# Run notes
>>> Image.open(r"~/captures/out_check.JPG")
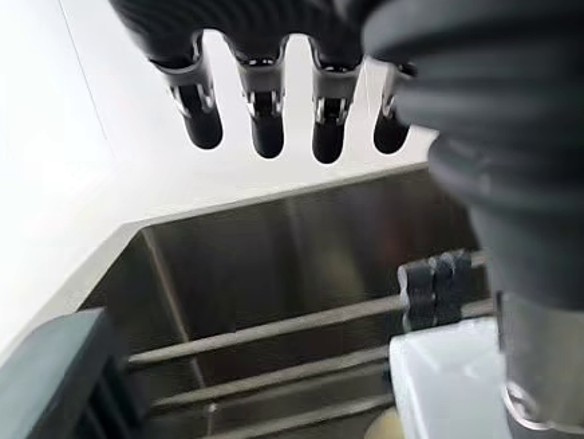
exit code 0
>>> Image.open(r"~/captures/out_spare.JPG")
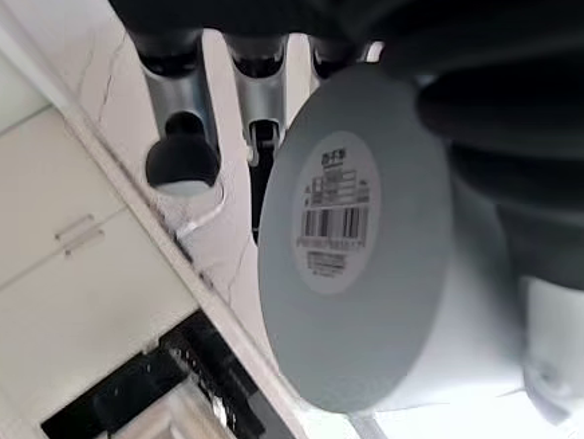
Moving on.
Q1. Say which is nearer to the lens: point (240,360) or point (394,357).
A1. point (394,357)

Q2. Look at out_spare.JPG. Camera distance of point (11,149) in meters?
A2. 1.445 m

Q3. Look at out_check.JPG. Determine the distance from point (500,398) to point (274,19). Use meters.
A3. 0.101 m

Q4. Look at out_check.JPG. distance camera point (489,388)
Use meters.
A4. 0.101 m

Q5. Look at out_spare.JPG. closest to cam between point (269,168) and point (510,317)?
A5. point (510,317)

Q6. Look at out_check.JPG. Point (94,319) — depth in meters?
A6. 0.164 m

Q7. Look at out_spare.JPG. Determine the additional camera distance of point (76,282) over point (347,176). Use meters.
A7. 1.296 m

